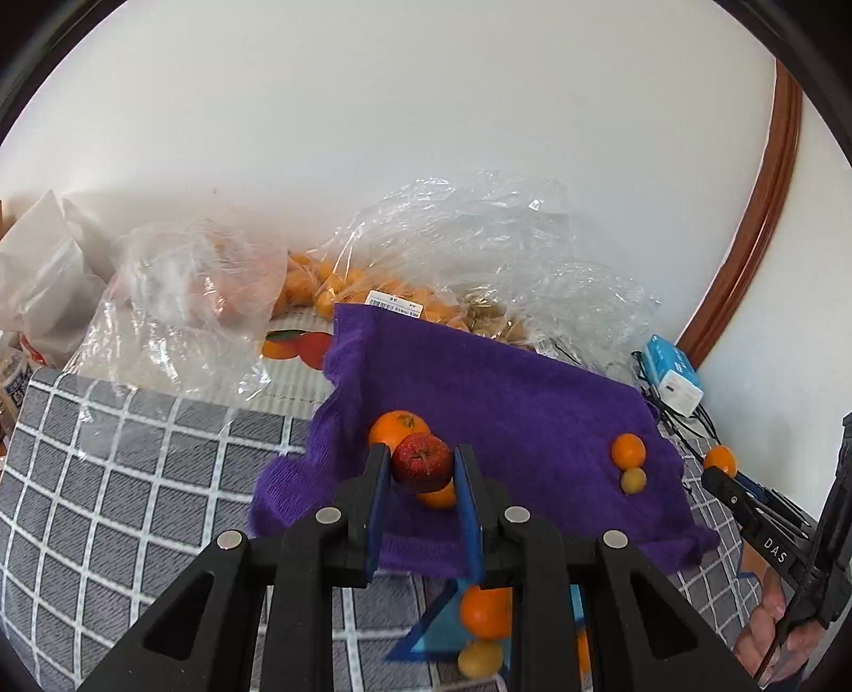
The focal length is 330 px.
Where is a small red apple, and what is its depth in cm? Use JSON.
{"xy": [421, 462], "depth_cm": 11.3}
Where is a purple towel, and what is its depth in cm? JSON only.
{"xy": [539, 421], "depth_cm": 29.4}
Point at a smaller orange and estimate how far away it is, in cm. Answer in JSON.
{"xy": [628, 450], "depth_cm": 26.6}
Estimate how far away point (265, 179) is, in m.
0.30
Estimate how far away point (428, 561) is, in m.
0.15
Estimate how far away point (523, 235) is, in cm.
35.5
